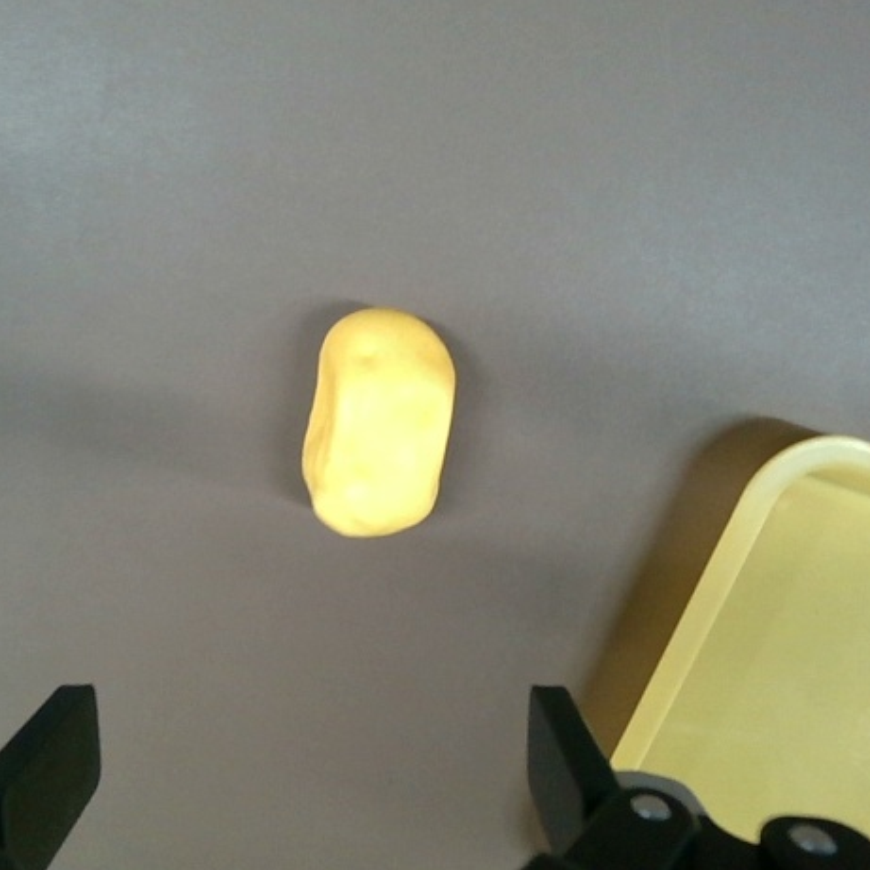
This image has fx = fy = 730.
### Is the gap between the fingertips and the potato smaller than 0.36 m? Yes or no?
yes

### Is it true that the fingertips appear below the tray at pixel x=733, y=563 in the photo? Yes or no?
Yes.

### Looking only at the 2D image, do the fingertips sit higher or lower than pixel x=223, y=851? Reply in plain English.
In the 2D image, the fingertips appear higher than pixel x=223, y=851.

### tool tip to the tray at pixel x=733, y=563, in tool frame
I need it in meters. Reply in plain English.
0.178 m to the right, 0.000 m up and 0.164 m forward to get there.

